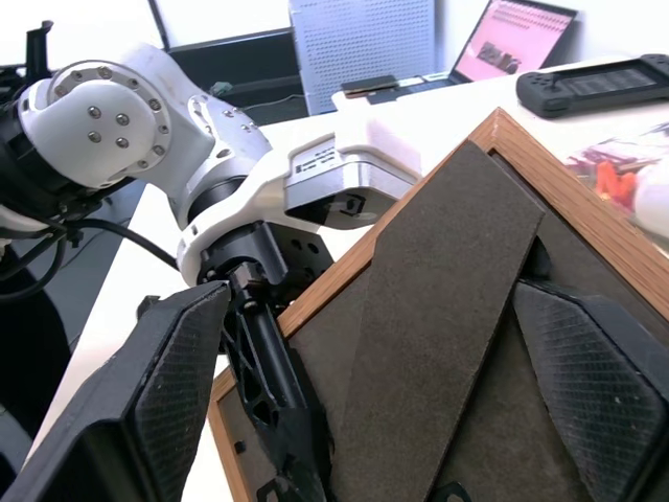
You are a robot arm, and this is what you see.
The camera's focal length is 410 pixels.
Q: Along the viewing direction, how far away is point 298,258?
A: 161 millimetres
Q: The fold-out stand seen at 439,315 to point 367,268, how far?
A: 31 millimetres
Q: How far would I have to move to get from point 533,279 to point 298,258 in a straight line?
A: 88 millimetres
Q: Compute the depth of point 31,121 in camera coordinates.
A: 183 millimetres
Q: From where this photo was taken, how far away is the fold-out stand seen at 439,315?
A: 106 millimetres
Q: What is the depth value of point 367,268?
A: 129 millimetres
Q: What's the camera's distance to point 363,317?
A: 120 millimetres
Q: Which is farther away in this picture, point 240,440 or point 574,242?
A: point 240,440
